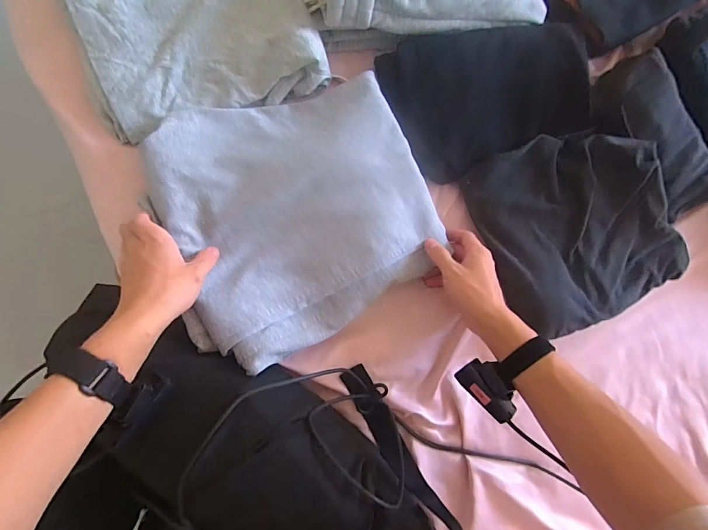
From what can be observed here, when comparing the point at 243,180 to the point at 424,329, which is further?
the point at 424,329

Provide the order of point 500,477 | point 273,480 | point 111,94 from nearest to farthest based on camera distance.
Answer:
1. point 273,480
2. point 111,94
3. point 500,477

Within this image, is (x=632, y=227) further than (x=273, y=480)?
Yes

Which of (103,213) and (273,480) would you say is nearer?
(273,480)

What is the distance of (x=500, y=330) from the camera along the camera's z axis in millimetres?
412

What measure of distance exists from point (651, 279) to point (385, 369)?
0.398 meters

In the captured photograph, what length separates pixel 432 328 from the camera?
50.8cm

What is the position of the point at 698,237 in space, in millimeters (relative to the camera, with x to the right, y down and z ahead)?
(562, -45, 621)

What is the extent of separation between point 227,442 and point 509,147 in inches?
19.70

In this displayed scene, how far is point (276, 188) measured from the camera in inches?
18.03

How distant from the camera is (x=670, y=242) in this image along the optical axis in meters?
0.538

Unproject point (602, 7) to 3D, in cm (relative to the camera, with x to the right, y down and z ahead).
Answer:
(38.0, -39.4, 58.3)

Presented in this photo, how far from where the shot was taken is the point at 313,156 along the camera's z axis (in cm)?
46.1

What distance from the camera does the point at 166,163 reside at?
43.4 cm

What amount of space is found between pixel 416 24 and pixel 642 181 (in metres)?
0.377

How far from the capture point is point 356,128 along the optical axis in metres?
0.480

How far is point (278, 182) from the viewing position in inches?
18.02

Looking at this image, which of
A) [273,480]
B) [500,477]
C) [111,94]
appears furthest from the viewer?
[500,477]

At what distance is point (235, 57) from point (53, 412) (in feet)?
1.396

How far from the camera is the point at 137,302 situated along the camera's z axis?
13.76 inches

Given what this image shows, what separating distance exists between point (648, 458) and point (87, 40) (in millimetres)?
717

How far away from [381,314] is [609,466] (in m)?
0.279

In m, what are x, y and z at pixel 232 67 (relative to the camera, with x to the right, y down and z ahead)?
(-0.152, -0.249, 0.479)
